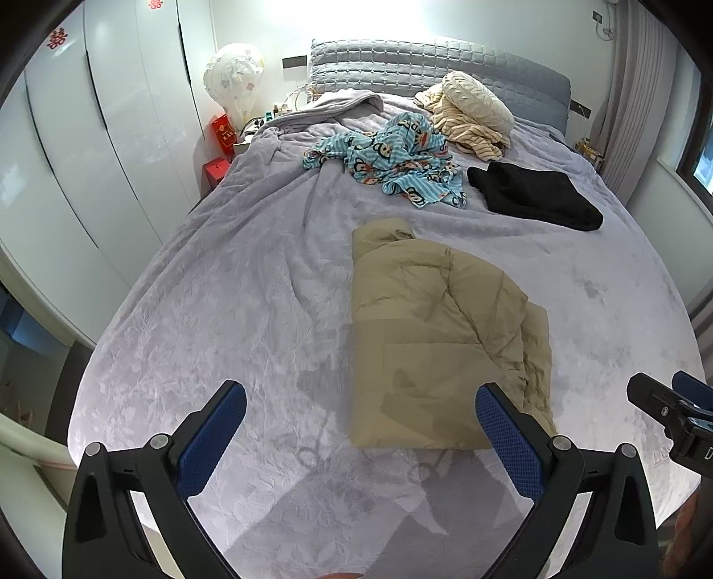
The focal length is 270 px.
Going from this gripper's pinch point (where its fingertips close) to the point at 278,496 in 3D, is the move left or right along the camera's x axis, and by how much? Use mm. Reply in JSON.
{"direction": "left", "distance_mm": 109}

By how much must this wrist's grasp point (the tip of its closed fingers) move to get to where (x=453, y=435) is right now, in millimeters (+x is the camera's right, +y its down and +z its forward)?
(120, 130, 177)

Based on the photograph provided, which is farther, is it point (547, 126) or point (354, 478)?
point (547, 126)

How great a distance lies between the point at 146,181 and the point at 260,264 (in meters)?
1.515

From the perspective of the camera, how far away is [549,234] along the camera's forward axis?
657 millimetres

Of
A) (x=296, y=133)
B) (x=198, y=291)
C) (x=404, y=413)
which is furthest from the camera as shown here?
(x=296, y=133)

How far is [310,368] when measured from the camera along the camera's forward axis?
43.3cm

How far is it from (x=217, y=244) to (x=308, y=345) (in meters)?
0.353

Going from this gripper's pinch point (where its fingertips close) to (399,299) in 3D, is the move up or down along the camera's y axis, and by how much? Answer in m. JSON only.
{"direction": "up", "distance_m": 0.042}

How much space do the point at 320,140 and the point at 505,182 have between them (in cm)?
70.7

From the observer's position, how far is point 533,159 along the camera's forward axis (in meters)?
0.997

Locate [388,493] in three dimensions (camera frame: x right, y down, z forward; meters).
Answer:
(0.040, 0.254, 0.310)

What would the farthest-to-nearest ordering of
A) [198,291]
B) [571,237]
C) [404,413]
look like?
[571,237] → [198,291] → [404,413]

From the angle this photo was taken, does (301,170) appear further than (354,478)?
Yes

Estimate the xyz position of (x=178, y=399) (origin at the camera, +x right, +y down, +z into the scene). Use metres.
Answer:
(-0.314, 0.164, 0.387)

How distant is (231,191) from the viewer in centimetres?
69.8

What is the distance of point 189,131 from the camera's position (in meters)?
1.433

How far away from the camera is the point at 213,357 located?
0.441 meters

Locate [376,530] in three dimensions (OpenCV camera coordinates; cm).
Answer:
(2.3, 29.6, 27.5)

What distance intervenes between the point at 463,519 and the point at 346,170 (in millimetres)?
918

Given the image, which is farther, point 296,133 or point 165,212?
point 165,212

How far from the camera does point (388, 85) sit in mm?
1235

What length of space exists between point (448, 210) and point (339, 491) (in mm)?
671

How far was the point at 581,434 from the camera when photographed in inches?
13.49

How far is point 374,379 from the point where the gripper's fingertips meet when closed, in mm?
222

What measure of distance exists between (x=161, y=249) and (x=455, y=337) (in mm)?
710

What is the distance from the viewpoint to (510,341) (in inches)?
14.16
